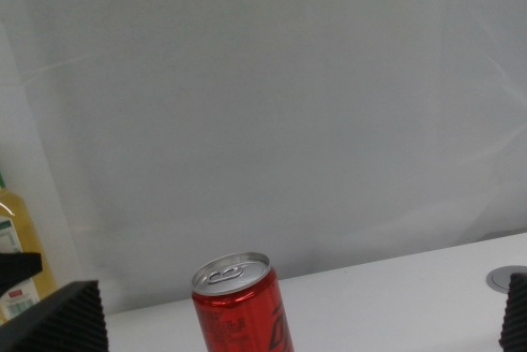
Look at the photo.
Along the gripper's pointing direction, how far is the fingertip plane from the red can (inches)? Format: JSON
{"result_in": 6.1}
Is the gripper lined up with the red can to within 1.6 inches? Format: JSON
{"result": false}
